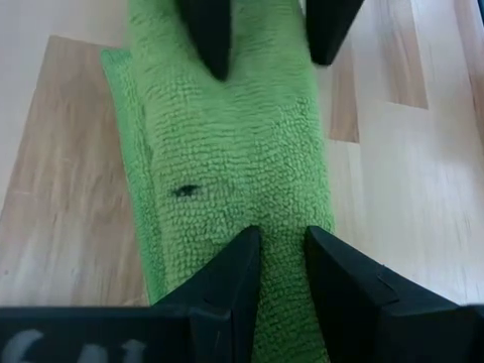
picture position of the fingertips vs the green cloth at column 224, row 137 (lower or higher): lower
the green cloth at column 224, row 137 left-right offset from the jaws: left: 19 mm
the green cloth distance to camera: 116 mm
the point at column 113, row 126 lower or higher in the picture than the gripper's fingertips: higher
